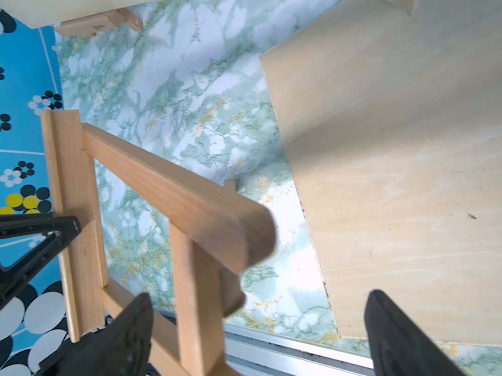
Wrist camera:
1. how much distance between gripper fingers and the bare wooden easel near <168, 186>
I need it in centimetres. Leave out the unit.
5.6
